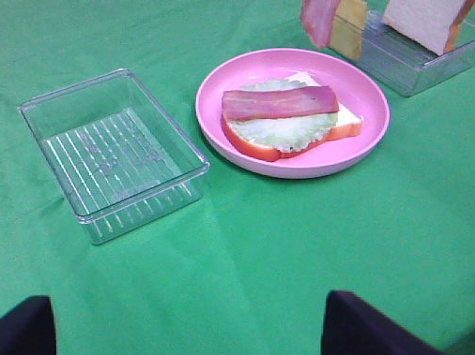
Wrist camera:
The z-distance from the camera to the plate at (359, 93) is 54 cm.
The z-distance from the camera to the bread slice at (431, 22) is 60 cm.
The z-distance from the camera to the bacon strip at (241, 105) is 51 cm.
